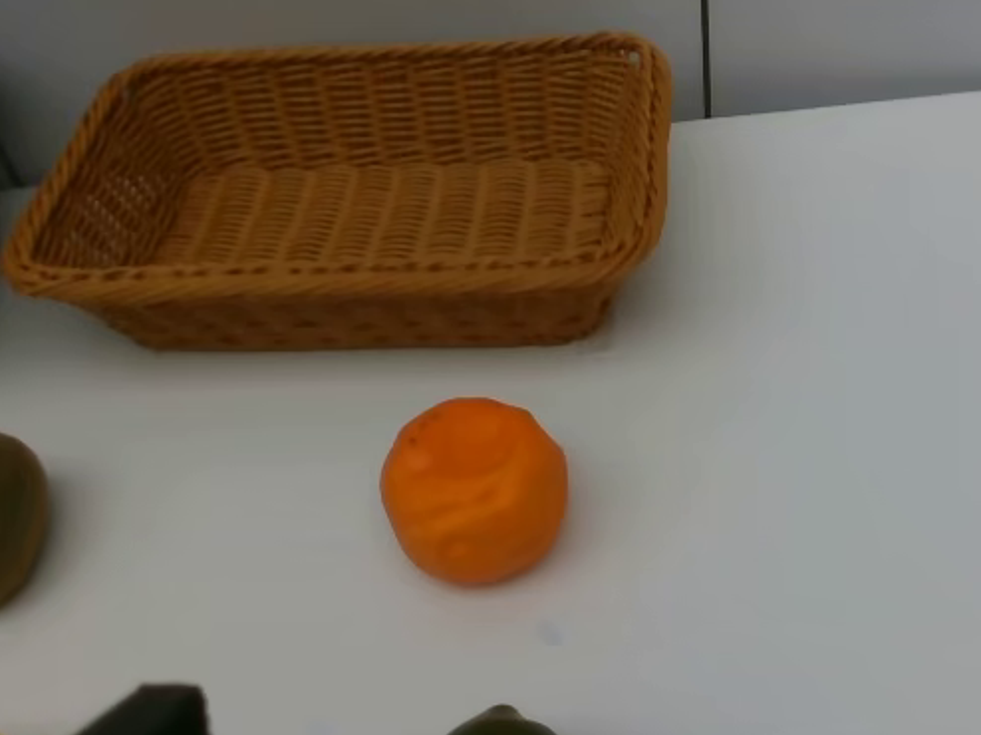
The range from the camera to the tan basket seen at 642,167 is 21.0 in.
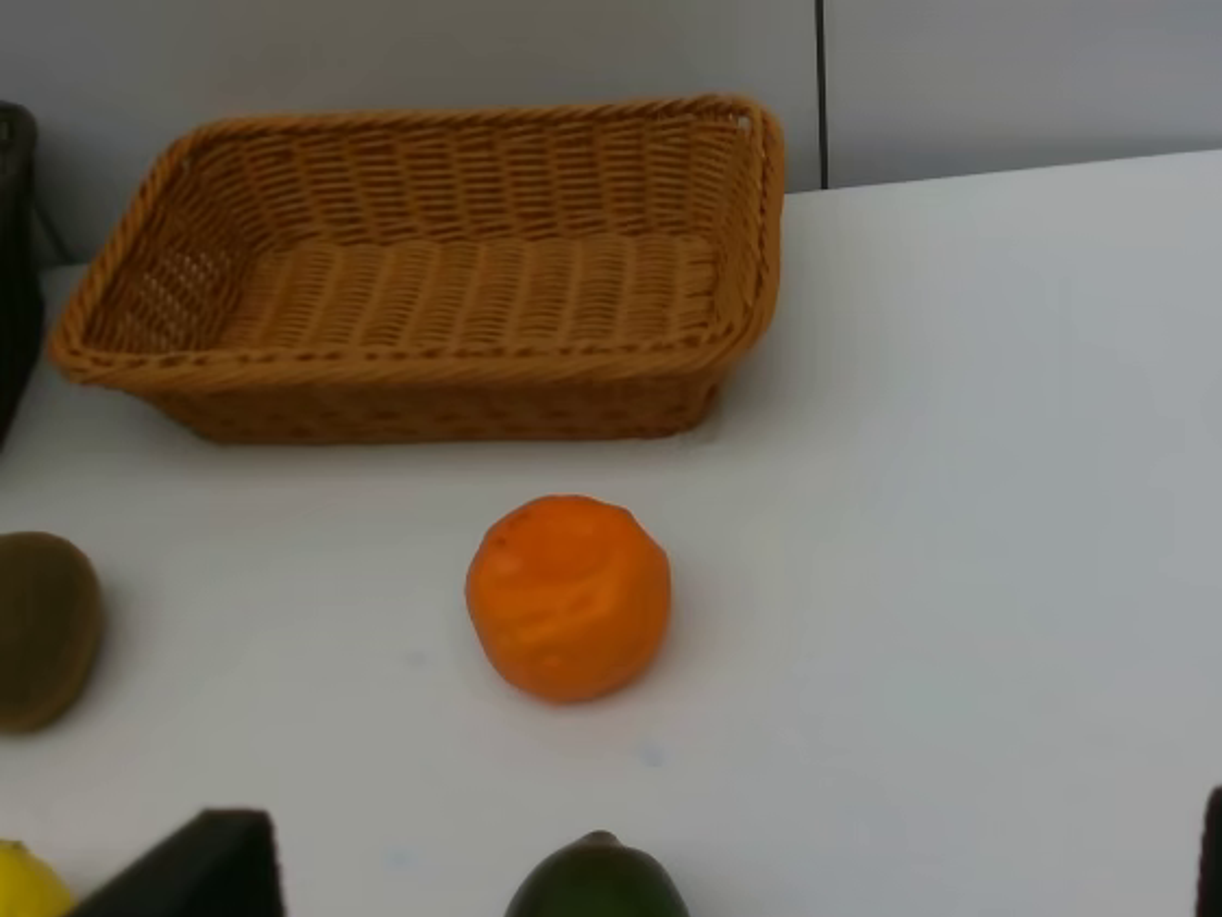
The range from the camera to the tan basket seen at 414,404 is 21.0 in.
